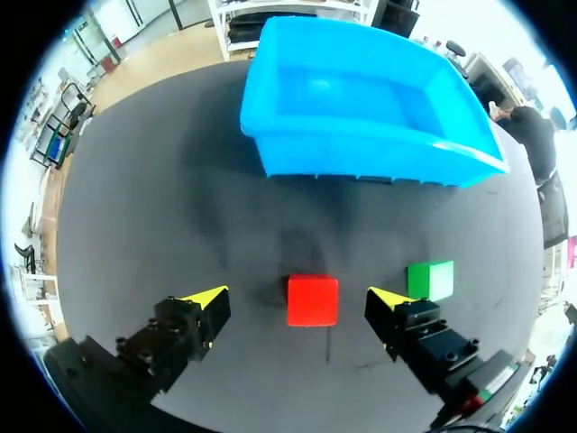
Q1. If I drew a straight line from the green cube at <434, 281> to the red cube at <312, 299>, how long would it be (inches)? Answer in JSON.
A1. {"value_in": 3.6}

